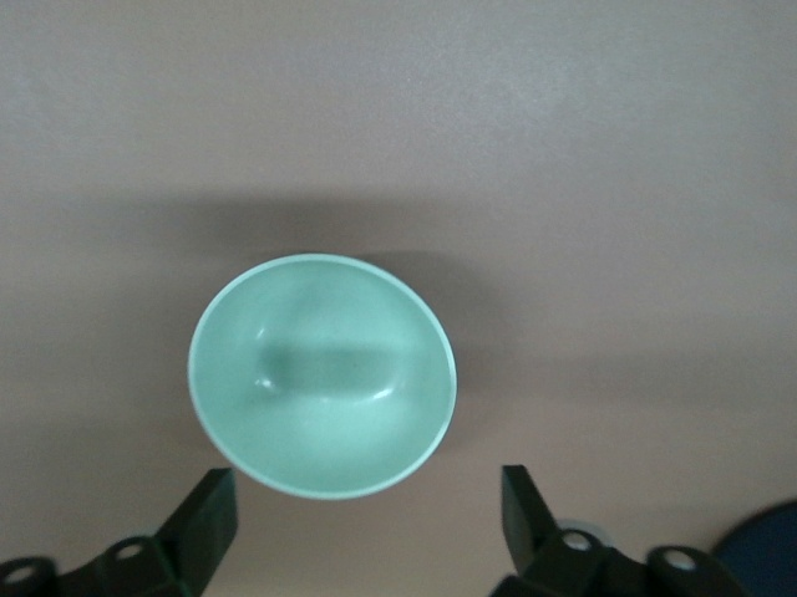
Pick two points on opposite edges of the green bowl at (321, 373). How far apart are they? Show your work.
True size ≈ 13.3 cm
Edges: (321, 255), (321, 498)
Size in the image = 498 - 255 = 243 px
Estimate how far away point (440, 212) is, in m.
0.266
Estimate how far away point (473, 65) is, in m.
0.244
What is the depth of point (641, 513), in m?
0.321
